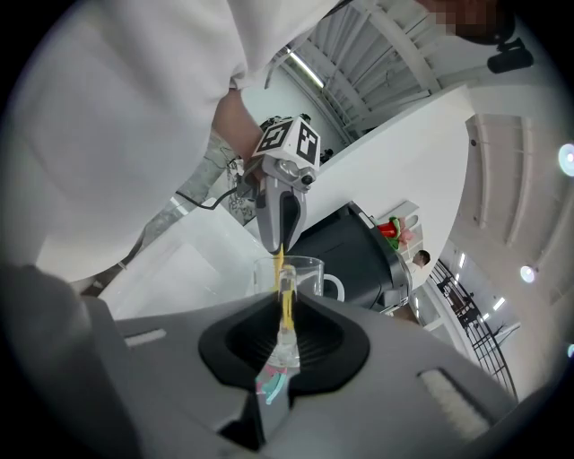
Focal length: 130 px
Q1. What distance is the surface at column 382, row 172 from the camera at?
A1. 65.8 cm

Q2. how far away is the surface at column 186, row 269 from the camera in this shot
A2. 42.6 cm

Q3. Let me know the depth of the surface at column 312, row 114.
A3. 305.3 cm

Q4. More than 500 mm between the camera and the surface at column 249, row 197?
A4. no

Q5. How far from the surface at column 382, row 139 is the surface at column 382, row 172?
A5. 18.5 cm

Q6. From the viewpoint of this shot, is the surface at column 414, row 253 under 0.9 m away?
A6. no

